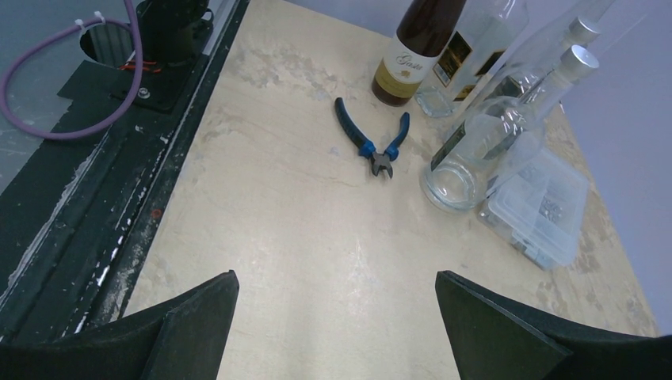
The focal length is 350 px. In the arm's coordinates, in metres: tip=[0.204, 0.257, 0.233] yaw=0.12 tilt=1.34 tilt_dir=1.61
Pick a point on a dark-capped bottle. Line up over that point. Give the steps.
Dark-capped bottle: pixel (425, 28)
Where the gripper would land: (262, 358)
Gap right in the image ≈ 0.155 m
Gap up in the image ≈ 0.399 m
Image right, in the arm's axes = (cos(yaw), sin(yaw)) = (cos(0.12), sin(0.12)) = (0.993, 0.120)
Image up, in the arm's axes = (-sin(yaw), cos(yaw)) = (-0.120, 0.993)
Move = gap right × image right + gap up × image up = 0.155 × (0.993, 0.120) + 0.399 × (-0.120, 0.993) = (0.106, 0.415) m
Target = tip + move = (0.204, 0.257) + (0.106, 0.415) = (0.310, 0.672) m
Length of the move = √(0.106² + 0.415²) = 0.428 m
Lined up already (within 0.02 m)? 0.428 ≥ 0.02, so no
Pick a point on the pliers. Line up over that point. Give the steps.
Pliers: pixel (379, 160)
Where the gripper would land: (262, 358)
Gap right in the image ≈ 0.129 m
Gap up in the image ≈ 0.254 m
Image right, in the arm's axes = (cos(yaw), sin(yaw)) = (cos(0.12), sin(0.12)) = (0.993, 0.120)
Image up, in the arm's axes = (-sin(yaw), cos(yaw)) = (-0.120, 0.993)
Move = gap right × image right + gap up × image up = 0.129 × (0.993, 0.120) + 0.254 × (-0.120, 0.993) = (0.098, 0.268) m
Target = tip + move = (0.204, 0.257) + (0.098, 0.268) = (0.302, 0.525) m
Length of the move = √(0.098² + 0.268²) = 0.285 m
Lined up already (within 0.02 m)? 0.285 ≥ 0.02, so no
